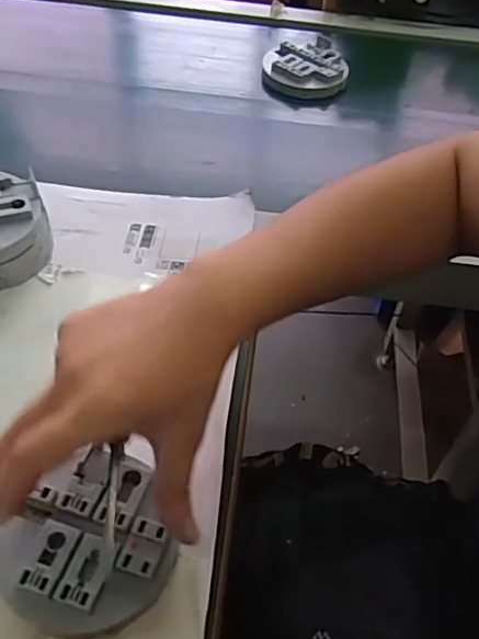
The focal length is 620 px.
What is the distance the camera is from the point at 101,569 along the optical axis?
13.65 inches

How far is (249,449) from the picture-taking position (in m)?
1.246

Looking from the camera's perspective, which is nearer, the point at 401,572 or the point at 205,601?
the point at 205,601

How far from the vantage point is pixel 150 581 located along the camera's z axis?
349mm

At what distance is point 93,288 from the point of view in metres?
0.498

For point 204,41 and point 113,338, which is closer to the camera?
point 113,338

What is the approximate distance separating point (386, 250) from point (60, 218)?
0.972ft

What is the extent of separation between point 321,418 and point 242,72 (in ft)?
2.528

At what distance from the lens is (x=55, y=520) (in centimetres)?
36.2

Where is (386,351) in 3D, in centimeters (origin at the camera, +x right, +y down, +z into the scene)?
(34.0, 7.1, 141.3)

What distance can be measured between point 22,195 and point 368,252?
282 mm

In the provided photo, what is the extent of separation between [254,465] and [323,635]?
0.231 m

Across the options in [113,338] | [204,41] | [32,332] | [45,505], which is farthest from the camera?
[204,41]

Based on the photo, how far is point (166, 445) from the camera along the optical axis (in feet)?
1.102

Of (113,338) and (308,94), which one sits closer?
(113,338)

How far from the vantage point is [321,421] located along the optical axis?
132.1 centimetres

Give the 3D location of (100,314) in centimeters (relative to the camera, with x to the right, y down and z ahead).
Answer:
(-7.6, -0.4, 34.3)

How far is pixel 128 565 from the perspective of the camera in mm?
348

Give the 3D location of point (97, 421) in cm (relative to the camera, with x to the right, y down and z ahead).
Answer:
(-7.0, 5.0, 30.8)

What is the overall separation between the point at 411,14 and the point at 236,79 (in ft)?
0.882

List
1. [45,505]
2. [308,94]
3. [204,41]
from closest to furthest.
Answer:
[45,505]
[308,94]
[204,41]

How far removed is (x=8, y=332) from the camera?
0.466 m

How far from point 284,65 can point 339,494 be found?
1.603 ft
